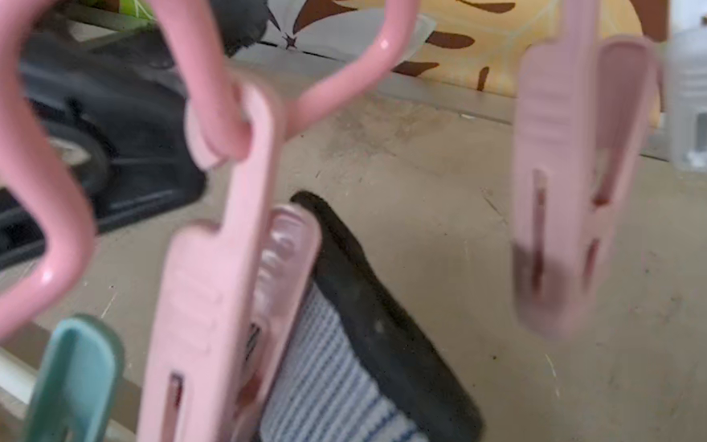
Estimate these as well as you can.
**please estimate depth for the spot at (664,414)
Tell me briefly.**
The camera sees the spot at (664,414) at a depth of 9.8 inches.

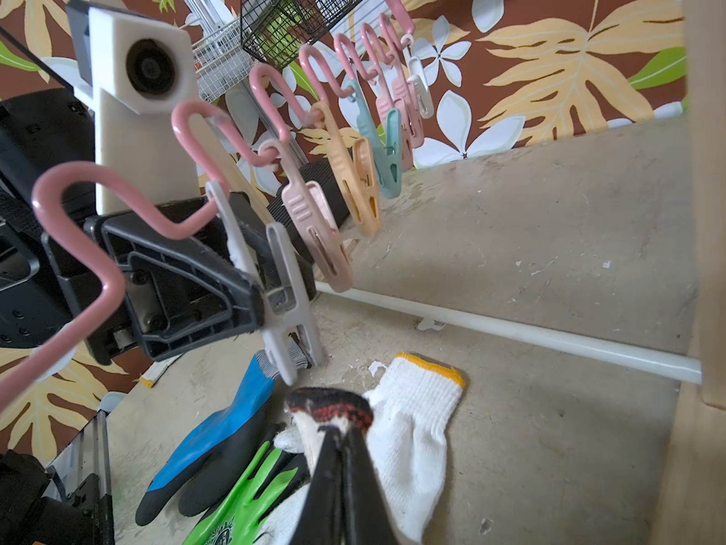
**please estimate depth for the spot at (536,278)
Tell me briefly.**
The camera sees the spot at (536,278) at a depth of 12.4 inches.

